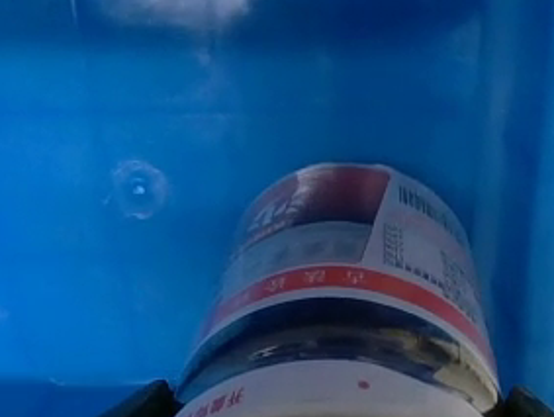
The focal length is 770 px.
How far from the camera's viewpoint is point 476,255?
20.8 cm

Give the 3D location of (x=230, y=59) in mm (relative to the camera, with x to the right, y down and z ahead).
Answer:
(-11, -37, 206)

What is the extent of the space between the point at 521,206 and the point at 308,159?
6.3 cm

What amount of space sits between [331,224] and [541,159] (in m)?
0.047

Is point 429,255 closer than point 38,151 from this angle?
Yes

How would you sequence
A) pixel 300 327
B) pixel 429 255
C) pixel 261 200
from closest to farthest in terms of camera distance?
pixel 300 327
pixel 429 255
pixel 261 200

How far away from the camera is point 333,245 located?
0.467 feet

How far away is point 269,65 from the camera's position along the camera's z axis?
0.673 ft

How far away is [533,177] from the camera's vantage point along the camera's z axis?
0.162 meters

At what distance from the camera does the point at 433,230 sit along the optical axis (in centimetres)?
16.4

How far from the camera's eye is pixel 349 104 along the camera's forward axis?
0.206 metres

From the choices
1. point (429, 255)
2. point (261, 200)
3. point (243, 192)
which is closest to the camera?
point (429, 255)

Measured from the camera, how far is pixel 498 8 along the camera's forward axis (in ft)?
0.616

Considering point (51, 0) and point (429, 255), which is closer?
point (429, 255)

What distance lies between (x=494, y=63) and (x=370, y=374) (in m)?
0.111

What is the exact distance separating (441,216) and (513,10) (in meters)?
0.049

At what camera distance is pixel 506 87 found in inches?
7.18

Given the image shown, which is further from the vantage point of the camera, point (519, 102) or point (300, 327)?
point (519, 102)

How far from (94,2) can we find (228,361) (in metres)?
0.118

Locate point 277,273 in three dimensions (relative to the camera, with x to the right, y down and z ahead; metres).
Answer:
(0.000, 0.012, 0.137)

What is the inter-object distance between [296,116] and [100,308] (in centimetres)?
8.4

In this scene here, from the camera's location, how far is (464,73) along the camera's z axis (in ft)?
0.656

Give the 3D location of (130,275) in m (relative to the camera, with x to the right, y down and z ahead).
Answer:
(-0.043, 0.020, 0.231)
